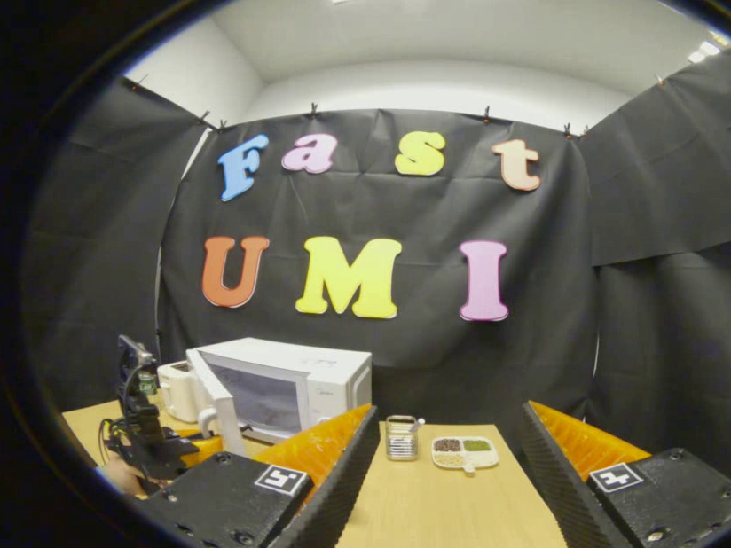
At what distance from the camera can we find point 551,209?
2.964 feet

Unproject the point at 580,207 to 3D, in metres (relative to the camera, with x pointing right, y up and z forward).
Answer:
(0.823, 0.327, 0.872)

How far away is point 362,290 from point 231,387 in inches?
23.09

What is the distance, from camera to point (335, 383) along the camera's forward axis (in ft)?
1.708

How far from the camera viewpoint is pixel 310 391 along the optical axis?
52.6 cm

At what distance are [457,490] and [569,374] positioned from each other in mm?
676

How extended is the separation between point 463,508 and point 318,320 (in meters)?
0.799

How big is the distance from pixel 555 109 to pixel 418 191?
3.402 feet

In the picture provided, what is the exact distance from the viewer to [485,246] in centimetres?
94.0

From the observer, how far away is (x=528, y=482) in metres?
0.371

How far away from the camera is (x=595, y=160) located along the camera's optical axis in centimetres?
81.6

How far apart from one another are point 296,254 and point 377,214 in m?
0.343

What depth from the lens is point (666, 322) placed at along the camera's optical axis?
429 millimetres

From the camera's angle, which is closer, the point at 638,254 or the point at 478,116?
the point at 638,254

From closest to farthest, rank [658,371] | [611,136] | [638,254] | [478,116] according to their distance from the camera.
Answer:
1. [658,371]
2. [638,254]
3. [611,136]
4. [478,116]

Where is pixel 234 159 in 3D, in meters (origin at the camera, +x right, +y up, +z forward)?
(-0.665, 0.619, 1.176)

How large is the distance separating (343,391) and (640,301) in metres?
0.876

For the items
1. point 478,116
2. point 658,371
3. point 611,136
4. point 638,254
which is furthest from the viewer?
point 478,116

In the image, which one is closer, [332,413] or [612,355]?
[332,413]

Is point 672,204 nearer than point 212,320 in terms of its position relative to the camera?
Yes

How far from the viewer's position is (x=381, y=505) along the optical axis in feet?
1.179

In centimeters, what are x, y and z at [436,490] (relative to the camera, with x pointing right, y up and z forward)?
(10.4, -48.6, 40.2)

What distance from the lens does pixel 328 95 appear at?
4.256ft
